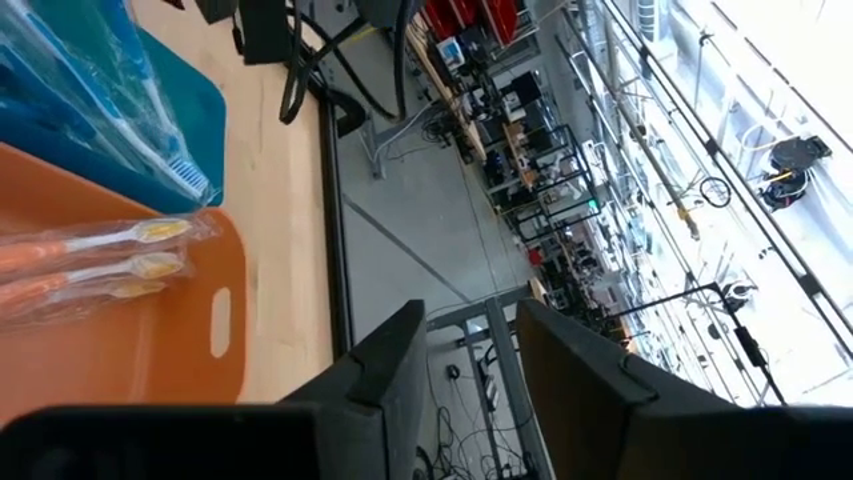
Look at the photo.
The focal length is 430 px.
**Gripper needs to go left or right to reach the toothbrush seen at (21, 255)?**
left

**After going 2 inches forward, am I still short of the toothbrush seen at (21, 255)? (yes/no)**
yes

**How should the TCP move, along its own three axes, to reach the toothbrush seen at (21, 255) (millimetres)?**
left by 212 millimetres, down by 24 millimetres, forward by 99 millimetres

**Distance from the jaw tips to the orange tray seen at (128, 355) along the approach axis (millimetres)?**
about 134 millimetres

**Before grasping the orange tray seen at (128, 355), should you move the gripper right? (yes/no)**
no

